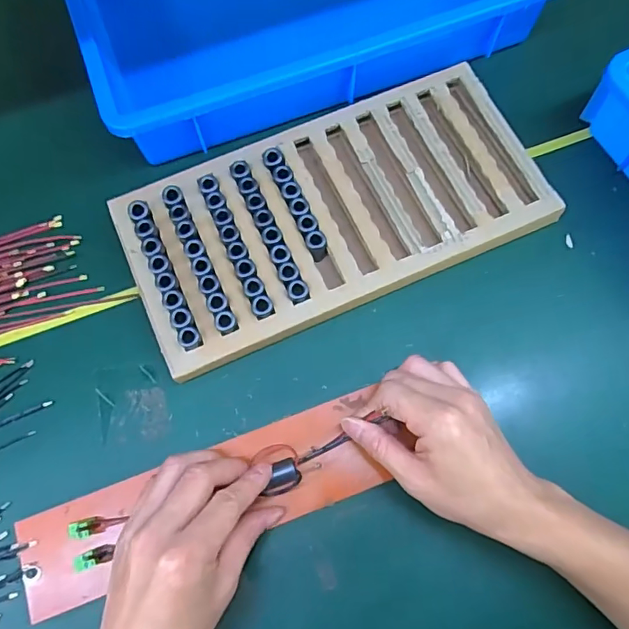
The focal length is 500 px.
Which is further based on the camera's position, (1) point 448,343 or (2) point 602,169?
(2) point 602,169

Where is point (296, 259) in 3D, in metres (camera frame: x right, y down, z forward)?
(-0.015, -0.046, 0.414)

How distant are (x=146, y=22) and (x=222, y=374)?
0.402 m

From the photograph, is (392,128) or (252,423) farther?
(392,128)

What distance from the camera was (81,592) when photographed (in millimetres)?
352

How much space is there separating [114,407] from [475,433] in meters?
0.281

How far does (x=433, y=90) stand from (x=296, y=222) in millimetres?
186

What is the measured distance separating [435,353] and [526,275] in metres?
0.106

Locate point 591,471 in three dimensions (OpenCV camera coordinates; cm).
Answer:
(21.8, 12.3, 39.3)

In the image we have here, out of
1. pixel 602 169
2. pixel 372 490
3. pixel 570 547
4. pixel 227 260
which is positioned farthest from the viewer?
pixel 602 169

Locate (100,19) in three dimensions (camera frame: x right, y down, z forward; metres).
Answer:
(-0.223, -0.307, 0.521)

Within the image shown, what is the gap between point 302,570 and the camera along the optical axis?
36.5cm

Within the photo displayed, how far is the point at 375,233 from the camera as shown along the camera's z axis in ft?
1.393

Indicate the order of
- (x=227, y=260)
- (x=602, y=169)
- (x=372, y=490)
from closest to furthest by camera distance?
(x=372, y=490) < (x=227, y=260) < (x=602, y=169)

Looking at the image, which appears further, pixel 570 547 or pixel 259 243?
pixel 259 243

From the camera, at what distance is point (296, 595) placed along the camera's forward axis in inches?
14.23

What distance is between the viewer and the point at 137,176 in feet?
1.551

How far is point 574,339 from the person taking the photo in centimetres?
42.4

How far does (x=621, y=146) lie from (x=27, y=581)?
582 mm

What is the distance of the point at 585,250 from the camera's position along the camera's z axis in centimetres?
43.8

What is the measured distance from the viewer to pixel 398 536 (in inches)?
14.57

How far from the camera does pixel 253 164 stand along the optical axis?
441 millimetres

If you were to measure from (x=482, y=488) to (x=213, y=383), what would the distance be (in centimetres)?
21.9
